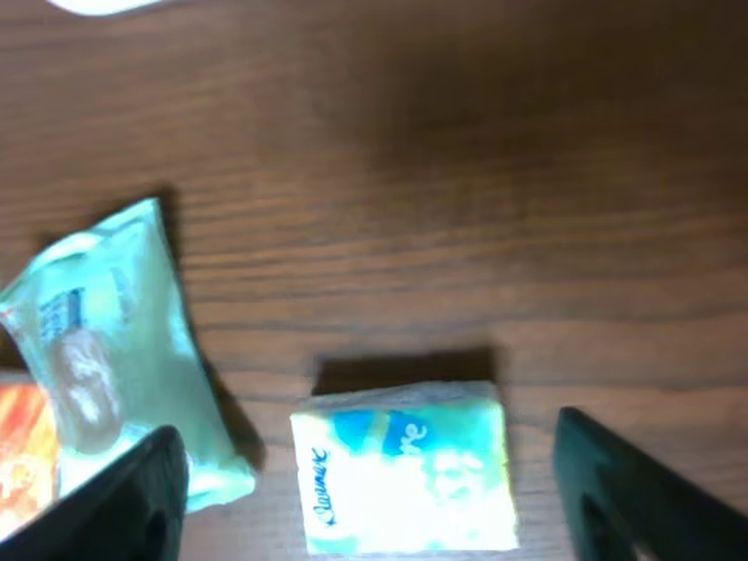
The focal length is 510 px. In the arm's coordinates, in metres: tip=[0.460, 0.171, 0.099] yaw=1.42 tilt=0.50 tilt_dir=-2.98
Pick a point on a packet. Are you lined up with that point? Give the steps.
Packet: at (401, 449)
Going straight down, the gripper lands at: (400, 382)
Gap right in the image ≈ 0.003 m
Gap up in the image ≈ -0.019 m
Image right, in the arm's axes = (cos(yaw), sin(yaw)) = (cos(1.42), sin(1.42)) = (0.150, 0.989)
Image up, in the arm's axes = (-sin(yaw), cos(yaw)) = (-0.989, 0.150)
Move = gap right × image right + gap up × image up = 0.003 × (0.150, 0.989) + (-0.019) × (-0.989, 0.150) = (0.019, 0.000) m
Target = tip + move = (0.460, 0.171) + (0.019, 0.000) = (0.479, 0.171) m
Distance to move = √(0.019² + 0.000²) = 0.019 m
Lined up (within 0.02 m)? 0.019 < 0.02, so yes
